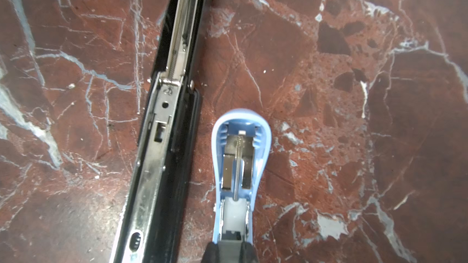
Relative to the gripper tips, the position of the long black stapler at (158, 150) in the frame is higher.
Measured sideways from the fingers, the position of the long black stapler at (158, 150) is 4 cm to the left.
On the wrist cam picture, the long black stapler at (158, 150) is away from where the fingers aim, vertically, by 4 cm up.
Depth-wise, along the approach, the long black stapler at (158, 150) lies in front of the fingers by 3 cm.
